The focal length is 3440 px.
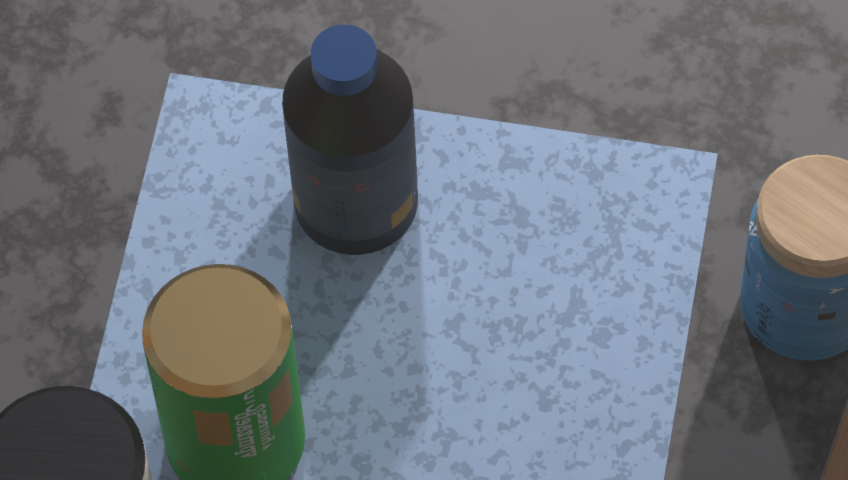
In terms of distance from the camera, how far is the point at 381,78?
1.578 m

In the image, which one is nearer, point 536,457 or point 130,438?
point 130,438

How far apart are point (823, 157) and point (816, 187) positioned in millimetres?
16

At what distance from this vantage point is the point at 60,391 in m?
1.517

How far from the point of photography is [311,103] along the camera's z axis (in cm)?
157.8

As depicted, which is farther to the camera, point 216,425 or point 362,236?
point 362,236

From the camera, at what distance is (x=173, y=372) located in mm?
1506

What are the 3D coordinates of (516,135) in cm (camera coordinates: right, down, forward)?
(4.6, -5.2, 169.9)

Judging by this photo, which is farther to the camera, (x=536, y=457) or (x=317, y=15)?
(x=317, y=15)

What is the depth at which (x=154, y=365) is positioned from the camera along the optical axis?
1.512 m

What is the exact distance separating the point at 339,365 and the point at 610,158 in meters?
0.173

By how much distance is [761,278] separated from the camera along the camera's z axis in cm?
158.6

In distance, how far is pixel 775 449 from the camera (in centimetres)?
161.6

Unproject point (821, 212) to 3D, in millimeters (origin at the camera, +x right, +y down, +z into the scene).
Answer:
(180, -12, 1562)

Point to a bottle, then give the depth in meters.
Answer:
(351, 143), 1.580 meters

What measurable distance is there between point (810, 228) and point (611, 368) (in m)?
0.134

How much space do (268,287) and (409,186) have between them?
0.141 meters

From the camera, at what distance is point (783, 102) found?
170.4 cm
